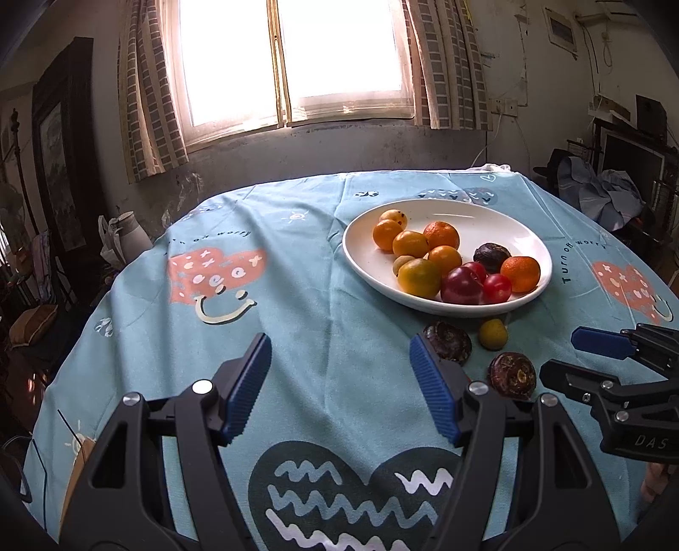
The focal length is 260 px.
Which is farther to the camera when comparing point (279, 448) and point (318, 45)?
point (318, 45)

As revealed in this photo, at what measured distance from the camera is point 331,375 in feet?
0.62

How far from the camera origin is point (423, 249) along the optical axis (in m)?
0.27

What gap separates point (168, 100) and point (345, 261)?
3.595ft

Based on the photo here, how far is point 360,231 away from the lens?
0.34 meters

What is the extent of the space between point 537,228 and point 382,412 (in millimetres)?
370

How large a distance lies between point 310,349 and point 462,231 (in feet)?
0.89

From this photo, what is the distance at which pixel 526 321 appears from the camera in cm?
19.9

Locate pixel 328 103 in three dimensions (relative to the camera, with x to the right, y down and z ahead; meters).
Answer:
(-0.047, -0.690, 0.928)

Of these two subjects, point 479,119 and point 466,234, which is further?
point 479,119

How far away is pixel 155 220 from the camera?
1.12 metres

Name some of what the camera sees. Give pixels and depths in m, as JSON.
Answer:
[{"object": "light blue printed tablecloth", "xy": [323, 305], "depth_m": 0.250}]

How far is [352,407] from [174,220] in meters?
1.10

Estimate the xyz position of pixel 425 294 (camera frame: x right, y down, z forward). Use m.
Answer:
(0.076, 0.023, 0.224)

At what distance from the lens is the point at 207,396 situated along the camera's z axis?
65mm

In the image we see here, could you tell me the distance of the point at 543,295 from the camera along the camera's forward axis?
0.724 ft

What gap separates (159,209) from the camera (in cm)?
110.0

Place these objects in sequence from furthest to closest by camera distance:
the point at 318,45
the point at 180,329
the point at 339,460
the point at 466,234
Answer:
the point at 318,45, the point at 466,234, the point at 180,329, the point at 339,460
